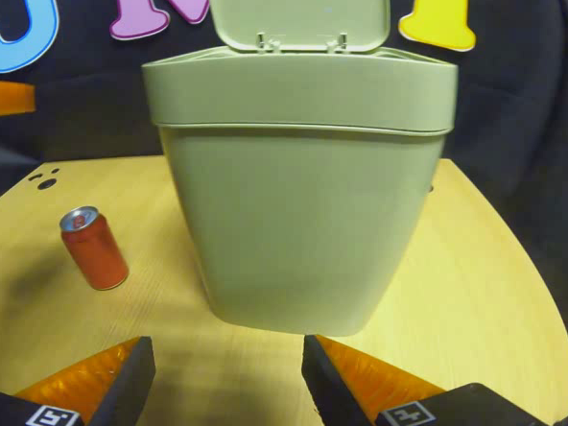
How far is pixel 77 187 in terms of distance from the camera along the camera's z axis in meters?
0.571

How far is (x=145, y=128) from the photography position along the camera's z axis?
576 mm

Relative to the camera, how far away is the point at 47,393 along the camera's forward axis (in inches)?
2.66

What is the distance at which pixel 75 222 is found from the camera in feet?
0.964

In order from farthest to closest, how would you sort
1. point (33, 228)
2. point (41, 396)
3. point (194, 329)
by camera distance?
point (33, 228), point (194, 329), point (41, 396)

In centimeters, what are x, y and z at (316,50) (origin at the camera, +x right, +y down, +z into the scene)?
(4.2, -19.3, 28.5)

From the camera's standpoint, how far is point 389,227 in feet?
0.645

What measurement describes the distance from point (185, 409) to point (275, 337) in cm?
12.2

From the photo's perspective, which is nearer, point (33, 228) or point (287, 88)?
point (287, 88)

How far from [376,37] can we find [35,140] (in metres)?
0.787

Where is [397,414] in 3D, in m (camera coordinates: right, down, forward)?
(0.039, 0.068, 0.071)

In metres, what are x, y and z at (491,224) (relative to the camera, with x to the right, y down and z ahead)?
(0.348, 0.019, 0.426)

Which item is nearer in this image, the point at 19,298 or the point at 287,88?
the point at 287,88

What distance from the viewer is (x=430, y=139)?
160 mm

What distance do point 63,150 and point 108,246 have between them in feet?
1.654

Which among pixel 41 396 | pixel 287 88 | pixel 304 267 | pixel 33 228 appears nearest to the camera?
pixel 41 396

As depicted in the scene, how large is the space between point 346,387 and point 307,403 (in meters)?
0.176

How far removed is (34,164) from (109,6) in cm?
59.1

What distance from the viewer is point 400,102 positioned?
0.142 meters

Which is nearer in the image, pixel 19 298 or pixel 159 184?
pixel 19 298

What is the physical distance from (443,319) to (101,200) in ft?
1.974

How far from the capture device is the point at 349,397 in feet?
0.299

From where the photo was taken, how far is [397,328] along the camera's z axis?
292 mm
